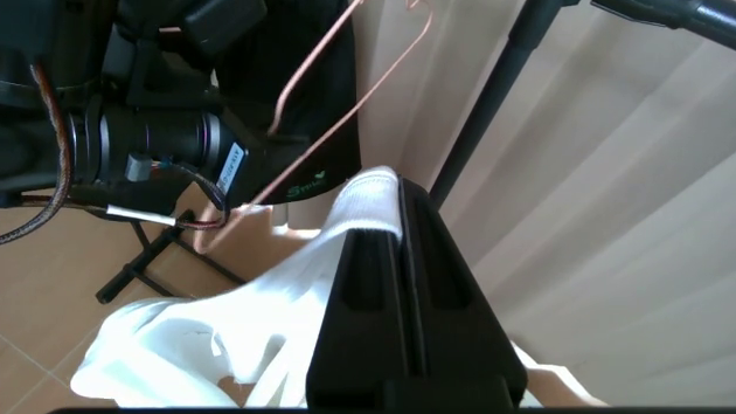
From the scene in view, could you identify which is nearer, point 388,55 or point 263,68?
point 263,68

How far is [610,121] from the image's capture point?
63.6 centimetres

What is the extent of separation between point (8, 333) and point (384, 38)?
134.3 centimetres

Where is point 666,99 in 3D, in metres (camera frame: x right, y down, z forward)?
(0.457, -0.164, 0.572)

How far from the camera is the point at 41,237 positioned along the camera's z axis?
49.24 inches

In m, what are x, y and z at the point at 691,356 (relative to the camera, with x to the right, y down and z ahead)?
(0.807, 0.372, 0.933)

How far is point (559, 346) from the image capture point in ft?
3.897

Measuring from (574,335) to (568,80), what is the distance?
31.80 inches

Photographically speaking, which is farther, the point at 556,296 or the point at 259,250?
the point at 259,250

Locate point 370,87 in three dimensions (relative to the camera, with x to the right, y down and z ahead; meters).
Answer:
(0.007, -0.267, 0.840)

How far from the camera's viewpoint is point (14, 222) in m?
1.273

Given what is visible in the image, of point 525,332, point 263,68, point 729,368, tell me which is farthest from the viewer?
point 525,332

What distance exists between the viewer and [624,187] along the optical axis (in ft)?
2.322

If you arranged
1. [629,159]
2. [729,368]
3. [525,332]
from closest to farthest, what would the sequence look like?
[629,159]
[729,368]
[525,332]

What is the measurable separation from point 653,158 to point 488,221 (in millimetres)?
382

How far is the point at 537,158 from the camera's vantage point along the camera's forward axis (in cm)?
75.7

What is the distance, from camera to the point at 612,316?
3.188 ft

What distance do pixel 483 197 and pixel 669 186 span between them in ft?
1.166

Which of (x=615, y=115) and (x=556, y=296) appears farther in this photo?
(x=556, y=296)

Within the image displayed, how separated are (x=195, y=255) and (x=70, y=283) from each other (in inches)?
15.15

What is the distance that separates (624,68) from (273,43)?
522mm

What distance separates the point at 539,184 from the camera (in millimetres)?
798

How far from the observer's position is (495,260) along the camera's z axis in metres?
1.044
